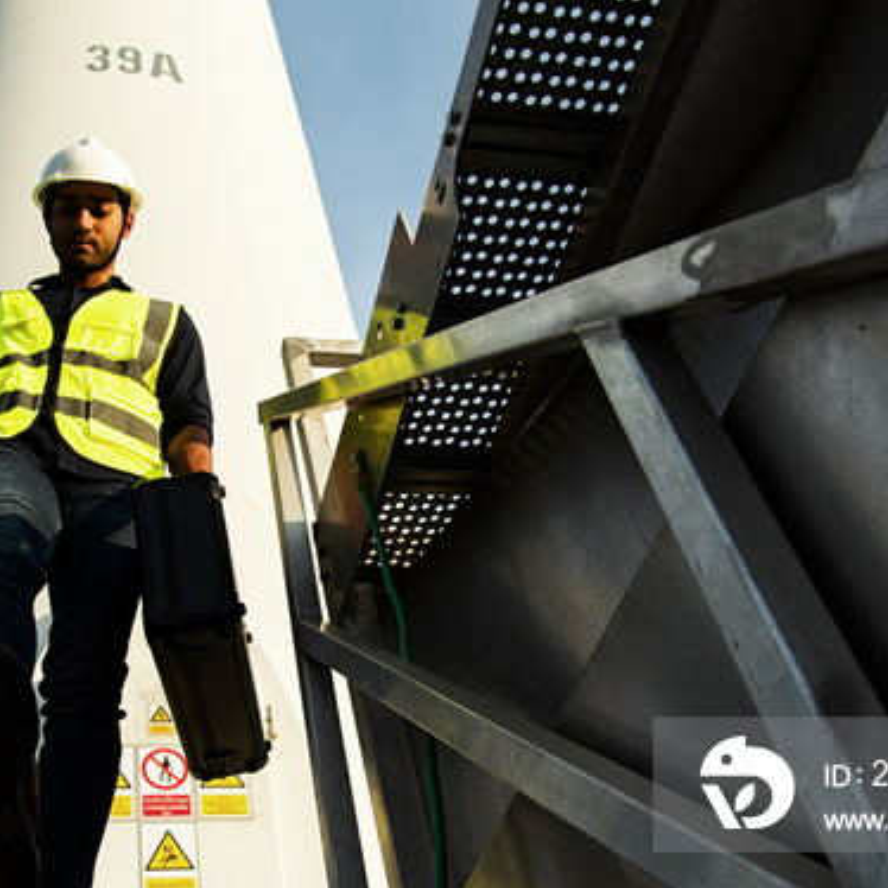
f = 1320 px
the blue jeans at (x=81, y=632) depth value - 2.400 meters
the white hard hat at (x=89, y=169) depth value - 3.031 meters
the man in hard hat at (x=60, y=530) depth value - 2.509 meters
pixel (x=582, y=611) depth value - 2.472 meters
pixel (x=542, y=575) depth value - 2.606 meters
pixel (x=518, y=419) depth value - 2.728 meters
